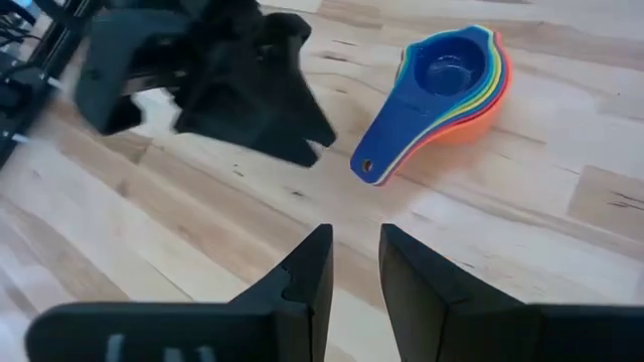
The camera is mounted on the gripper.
1. Can you tell how far the point at x=571, y=111 is from the camera in mm?
Approx. 266mm.
2. Can you tell how far the point at x=19, y=57 is from the camera in mm?
Approx. 583mm.
3. Can you tell how far the point at x=627, y=189 is from the camera in mm?
Approx. 238mm.
4. Can you tell how far the point at x=245, y=159 is from the camera in mm?
Approx. 368mm.
5. Can you tell how far the point at x=62, y=261 is from the camera in mm?
Approx. 425mm.
